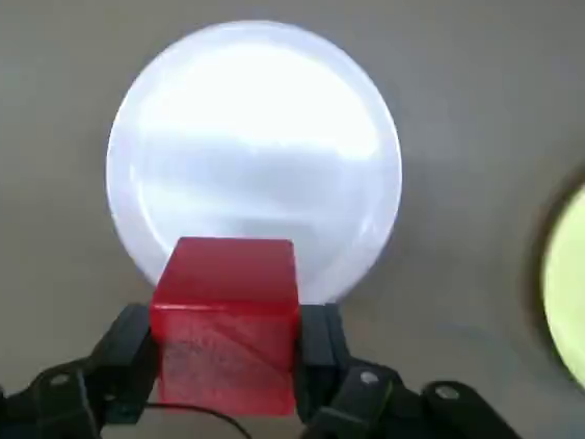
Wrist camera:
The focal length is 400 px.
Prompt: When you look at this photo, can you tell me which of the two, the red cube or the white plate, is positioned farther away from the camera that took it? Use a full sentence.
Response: Out of the red cube and the white plate, the one further from the camera is the white plate.

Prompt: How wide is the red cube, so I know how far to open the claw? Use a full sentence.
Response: The real width of the red cube is roughly 44 millimeters.

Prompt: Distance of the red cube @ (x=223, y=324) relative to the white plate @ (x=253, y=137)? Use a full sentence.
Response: The distance separating the white plate and the red cube is roughly 155 millimeters.

